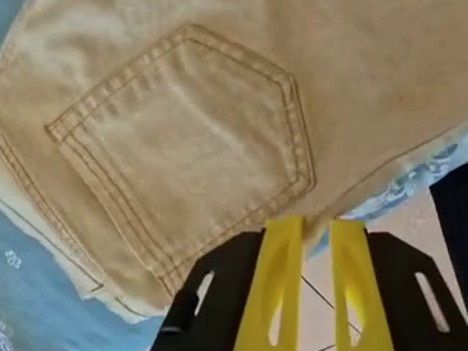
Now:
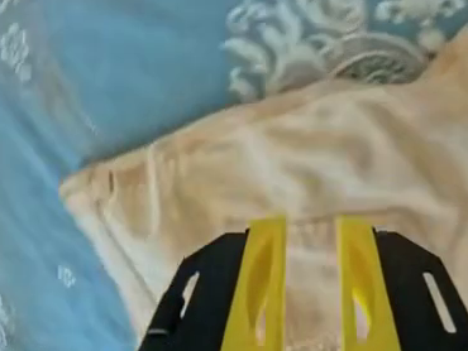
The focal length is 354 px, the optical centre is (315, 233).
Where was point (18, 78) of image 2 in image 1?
out of view
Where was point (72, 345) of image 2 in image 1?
[47, 319]
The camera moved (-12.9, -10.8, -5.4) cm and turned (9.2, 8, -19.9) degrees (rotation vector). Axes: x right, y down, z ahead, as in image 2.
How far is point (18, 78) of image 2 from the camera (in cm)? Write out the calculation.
In image 1: out of view, so can't triangulate
Depth by eye ≈ 24.2 cm
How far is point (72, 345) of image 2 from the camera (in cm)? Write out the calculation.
In image 1: (47, 319)
Lens distortion: too large to triangulate
Depth by eye ≈ 37.4 cm
